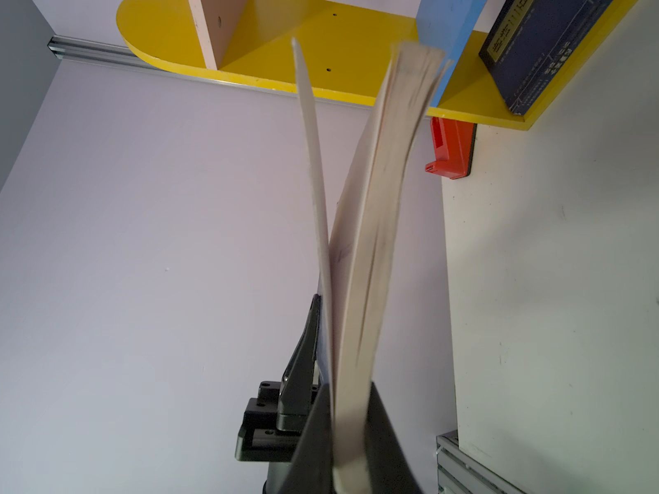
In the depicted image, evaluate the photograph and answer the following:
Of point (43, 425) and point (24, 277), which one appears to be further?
point (24, 277)

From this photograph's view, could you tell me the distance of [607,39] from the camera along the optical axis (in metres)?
0.242

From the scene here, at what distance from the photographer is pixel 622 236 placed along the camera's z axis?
222 millimetres

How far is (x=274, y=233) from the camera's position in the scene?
0.616m

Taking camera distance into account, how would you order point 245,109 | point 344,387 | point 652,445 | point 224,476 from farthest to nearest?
point 245,109, point 224,476, point 652,445, point 344,387

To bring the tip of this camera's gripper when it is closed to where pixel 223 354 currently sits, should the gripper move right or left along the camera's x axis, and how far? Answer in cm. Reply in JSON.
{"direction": "left", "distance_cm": 20.7}

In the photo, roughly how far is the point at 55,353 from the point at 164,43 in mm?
540

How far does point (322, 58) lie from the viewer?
0.356 metres

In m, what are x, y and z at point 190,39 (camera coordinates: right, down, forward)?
(-0.169, -0.237, 0.344)

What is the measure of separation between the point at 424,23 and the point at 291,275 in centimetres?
46.1

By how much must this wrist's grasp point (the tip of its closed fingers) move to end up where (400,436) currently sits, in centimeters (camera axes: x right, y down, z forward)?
(12.4, 27.0, 40.2)

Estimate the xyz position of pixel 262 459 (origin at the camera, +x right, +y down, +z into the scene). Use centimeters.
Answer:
(-4.5, 13.4, 19.3)

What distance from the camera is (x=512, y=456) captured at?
325 millimetres

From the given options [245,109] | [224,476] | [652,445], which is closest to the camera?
[652,445]

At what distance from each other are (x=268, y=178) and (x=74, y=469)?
0.587m

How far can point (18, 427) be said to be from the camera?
19.55 inches

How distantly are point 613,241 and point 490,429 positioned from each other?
27.5 centimetres

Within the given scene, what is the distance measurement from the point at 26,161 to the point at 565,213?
0.993 meters

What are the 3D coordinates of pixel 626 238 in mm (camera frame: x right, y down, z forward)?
(252, -6, 219)

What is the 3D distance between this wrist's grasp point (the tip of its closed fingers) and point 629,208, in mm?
286

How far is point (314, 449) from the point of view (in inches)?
2.64

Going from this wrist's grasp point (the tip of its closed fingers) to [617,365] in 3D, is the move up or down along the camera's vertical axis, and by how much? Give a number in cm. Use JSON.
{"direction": "down", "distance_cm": 4.5}

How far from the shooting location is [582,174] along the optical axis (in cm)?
26.1

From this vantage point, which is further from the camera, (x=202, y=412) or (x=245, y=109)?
(x=245, y=109)

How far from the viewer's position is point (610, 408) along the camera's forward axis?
0.224 meters

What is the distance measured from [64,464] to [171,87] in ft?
2.467

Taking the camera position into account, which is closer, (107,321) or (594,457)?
(594,457)
